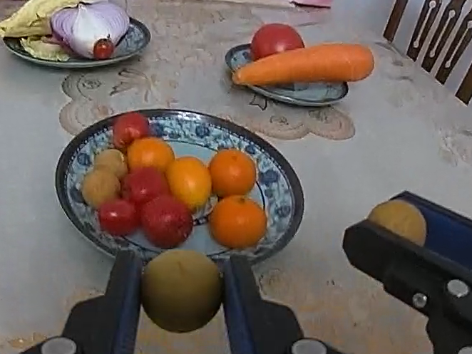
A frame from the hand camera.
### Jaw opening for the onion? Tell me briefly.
Maybe 0.080 metres.

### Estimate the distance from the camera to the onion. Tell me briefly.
The onion sits about 0.441 metres away.

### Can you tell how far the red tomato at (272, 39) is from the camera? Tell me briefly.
Estimated at 0.474 metres.

